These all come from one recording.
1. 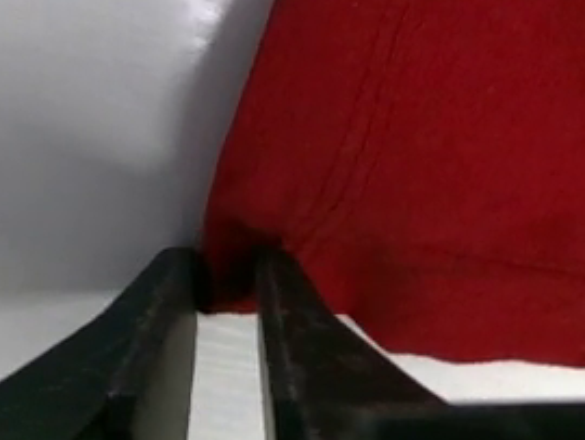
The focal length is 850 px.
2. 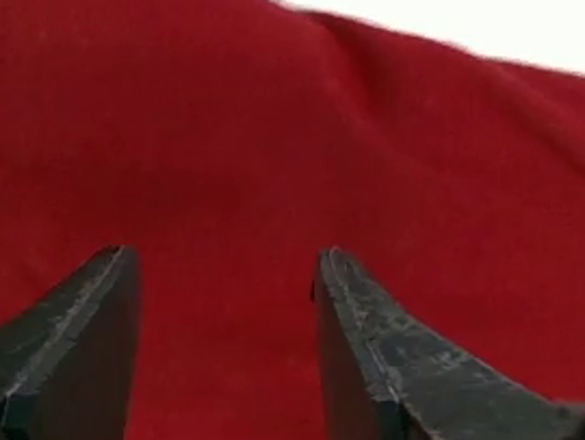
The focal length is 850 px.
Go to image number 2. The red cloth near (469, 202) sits twenty centimetres from the camera.
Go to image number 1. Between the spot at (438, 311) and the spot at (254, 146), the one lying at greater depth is the spot at (438, 311).
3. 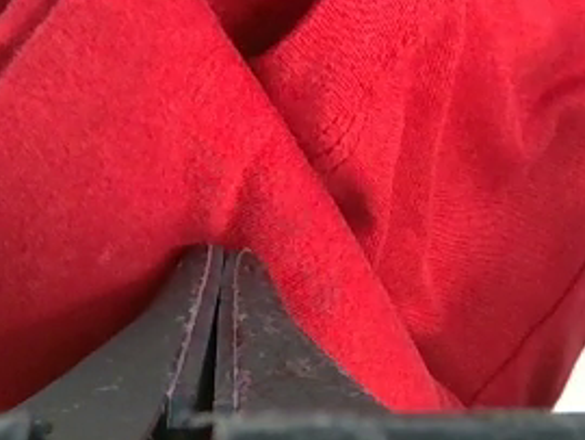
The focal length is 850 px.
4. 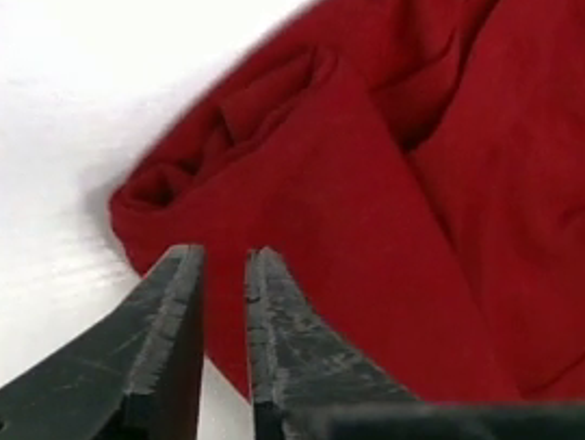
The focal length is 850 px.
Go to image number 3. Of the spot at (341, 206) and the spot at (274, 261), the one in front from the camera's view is the spot at (274, 261).
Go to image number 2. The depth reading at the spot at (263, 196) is nineteen centimetres.
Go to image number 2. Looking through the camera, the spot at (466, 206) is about twenty centimetres away.
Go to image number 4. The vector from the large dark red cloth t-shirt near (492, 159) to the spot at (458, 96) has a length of three centimetres.
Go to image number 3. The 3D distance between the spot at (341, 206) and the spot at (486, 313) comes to eight centimetres.
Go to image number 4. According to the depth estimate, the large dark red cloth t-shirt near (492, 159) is thirty-three centimetres from the camera.
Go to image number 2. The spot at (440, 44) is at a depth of nineteen centimetres.
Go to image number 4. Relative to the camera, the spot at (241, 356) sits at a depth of twenty-nine centimetres.
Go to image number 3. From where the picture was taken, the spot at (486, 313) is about twenty-three centimetres away.
